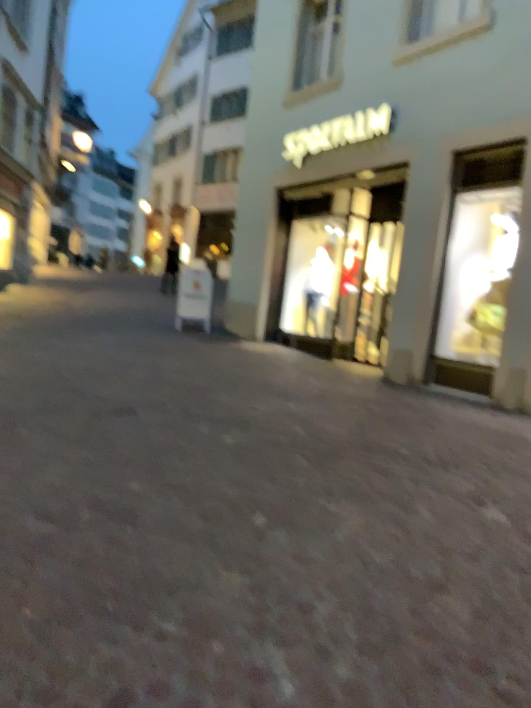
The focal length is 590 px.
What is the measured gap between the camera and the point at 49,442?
3.92 metres

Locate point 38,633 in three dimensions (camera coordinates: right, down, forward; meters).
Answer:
(-0.76, 0.97, 2.00)

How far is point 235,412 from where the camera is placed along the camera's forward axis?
185 inches

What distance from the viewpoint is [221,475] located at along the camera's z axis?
136 inches

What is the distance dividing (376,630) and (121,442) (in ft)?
7.62

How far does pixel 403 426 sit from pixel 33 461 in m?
2.70

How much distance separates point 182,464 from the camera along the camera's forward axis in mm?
3604

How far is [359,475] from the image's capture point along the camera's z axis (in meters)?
3.53

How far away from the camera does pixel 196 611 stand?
2.13m

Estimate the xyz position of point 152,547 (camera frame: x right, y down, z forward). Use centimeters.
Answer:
(-49, 88, 260)

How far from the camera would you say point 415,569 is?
8.19ft

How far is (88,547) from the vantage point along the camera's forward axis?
2574mm

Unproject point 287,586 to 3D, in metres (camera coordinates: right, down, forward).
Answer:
(0.09, 0.94, 2.32)

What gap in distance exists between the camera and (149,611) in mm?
2127

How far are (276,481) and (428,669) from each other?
1614 millimetres

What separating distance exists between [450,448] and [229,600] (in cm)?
242

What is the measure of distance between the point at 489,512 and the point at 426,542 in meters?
0.55
